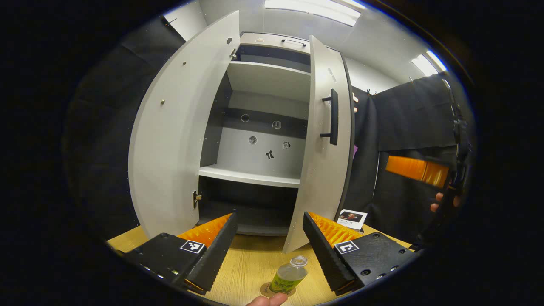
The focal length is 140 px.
Estimate how far pixel [259, 139] lies from pixel [182, 210] in the physical scene. Give it in inches. A rough figure will do. Tell me briefly. 18 inches
Pixel [256, 168] is how far from pixel [264, 145] (inches)? A rough figure will do. Answer in a sentence. It comes to 5 inches.
the depth at pixel [264, 145] (inches)? A rough figure will do. Answer in a sentence. Its depth is about 25 inches.
Would pixel [259, 139] be farther from the viewpoint than pixel [251, 232]? (yes/no) Yes
depth of pixel [256, 168]
Give it in inches. A rough figure will do. Tell me briefly. Close to 25 inches.
What depth does the camera see pixel [182, 210] at (inches)? A rough figure will do. Tell me briefly. Close to 9 inches.
Taking depth into account, what's the distance between pixel [182, 67] and pixel [251, 232] (inches)? A rough figure will do. Tell me briefly. roughly 19 inches
